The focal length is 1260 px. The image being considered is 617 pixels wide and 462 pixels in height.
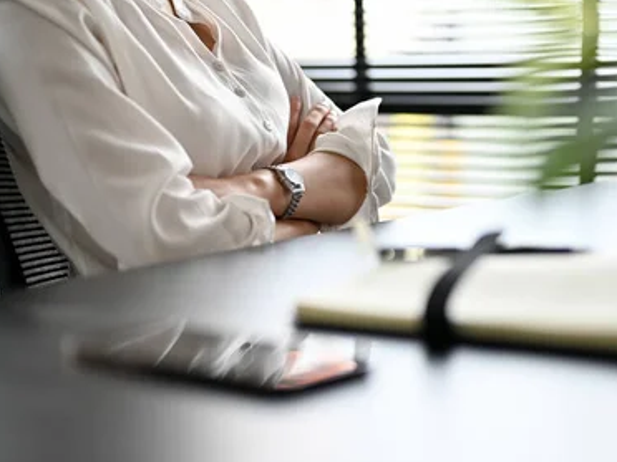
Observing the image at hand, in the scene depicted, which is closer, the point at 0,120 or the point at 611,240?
the point at 611,240

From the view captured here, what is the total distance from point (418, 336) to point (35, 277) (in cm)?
90

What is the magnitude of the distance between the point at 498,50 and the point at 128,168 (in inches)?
48.0

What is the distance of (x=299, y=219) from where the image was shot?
190 cm

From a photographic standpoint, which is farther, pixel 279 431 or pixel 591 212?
pixel 591 212

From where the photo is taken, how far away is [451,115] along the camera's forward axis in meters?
3.35

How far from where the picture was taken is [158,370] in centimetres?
78

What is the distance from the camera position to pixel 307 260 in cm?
121

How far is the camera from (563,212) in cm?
153

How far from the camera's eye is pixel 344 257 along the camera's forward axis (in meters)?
1.23

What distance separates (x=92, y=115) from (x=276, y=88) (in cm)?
55

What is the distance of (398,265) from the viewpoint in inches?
39.3

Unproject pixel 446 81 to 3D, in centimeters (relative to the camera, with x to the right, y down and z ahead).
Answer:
(37, -40, 335)

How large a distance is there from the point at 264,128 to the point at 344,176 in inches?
6.1

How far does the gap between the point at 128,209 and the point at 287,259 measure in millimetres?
458

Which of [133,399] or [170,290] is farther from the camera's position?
[170,290]

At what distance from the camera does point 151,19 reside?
1939mm

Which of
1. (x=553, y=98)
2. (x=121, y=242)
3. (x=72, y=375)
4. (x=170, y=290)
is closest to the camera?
(x=553, y=98)

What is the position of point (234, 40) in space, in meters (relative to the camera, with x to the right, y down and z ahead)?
(-0.13, -0.33, 2.15)

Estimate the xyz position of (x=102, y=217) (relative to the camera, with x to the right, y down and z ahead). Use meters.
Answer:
(-0.27, -0.02, 1.65)

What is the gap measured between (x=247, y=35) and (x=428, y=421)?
5.33 feet

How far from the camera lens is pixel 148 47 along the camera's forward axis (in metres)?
1.87

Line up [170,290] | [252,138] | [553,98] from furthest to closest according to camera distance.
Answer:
[252,138] → [170,290] → [553,98]
